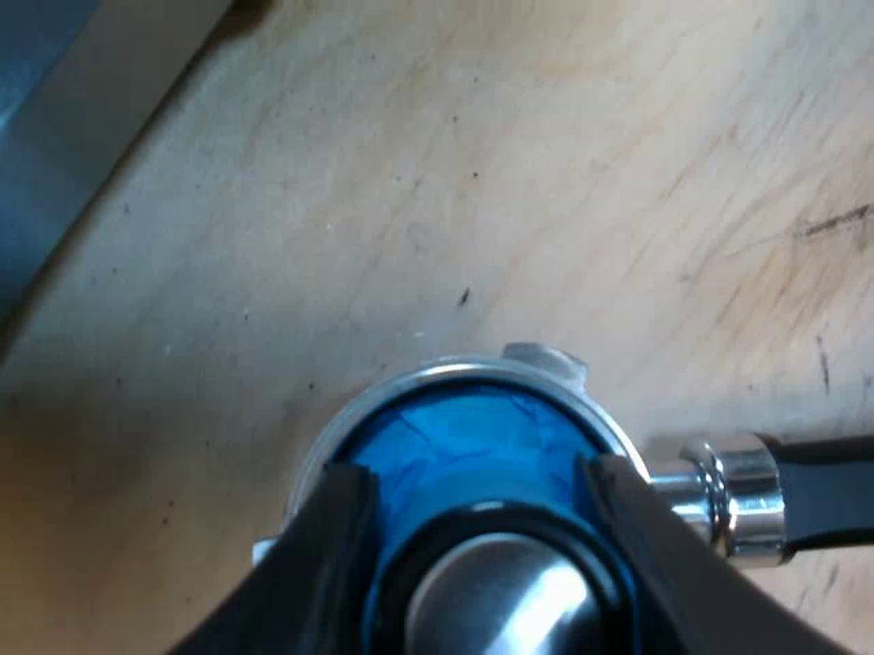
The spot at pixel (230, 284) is 0.0 centimeters above the table.
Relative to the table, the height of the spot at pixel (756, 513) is 2.7 centimeters.
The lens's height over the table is 15.2 centimeters.
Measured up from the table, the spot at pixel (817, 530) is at 2.7 centimeters.
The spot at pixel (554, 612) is 7.1 centimeters above the table.
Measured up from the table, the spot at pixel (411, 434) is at 2.7 centimeters.
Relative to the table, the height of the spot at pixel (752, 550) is 2.4 centimeters.
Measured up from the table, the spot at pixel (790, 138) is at 0.0 centimeters.
